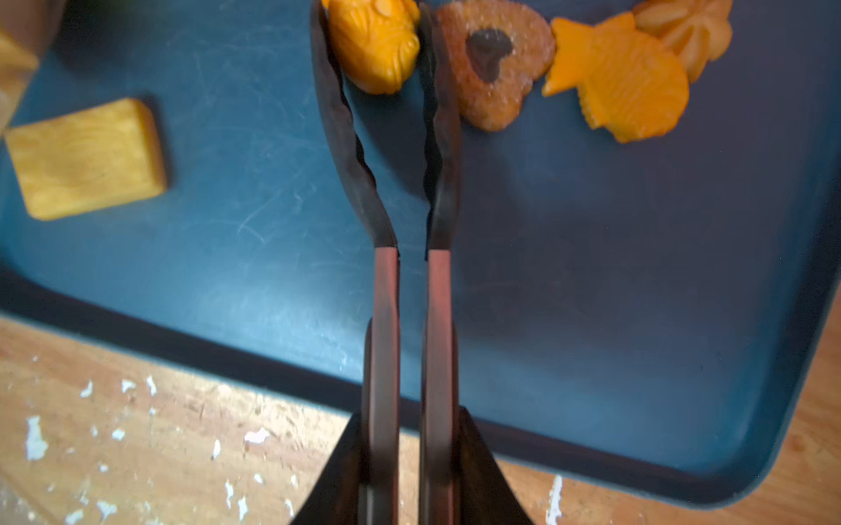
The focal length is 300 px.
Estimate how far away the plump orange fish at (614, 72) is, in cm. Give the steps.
Real span ≈ 6.2 cm
Edges: (553, 30), (679, 117)
Span in the image = sqrt((679 - 553)^2 + (117 - 30)^2) = 153 px
Depth = focal length * real span / span in the image = 300 * 6.2 / 153 = 12.2 cm
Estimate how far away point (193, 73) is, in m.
0.126
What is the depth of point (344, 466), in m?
0.070
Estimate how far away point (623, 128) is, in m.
0.125
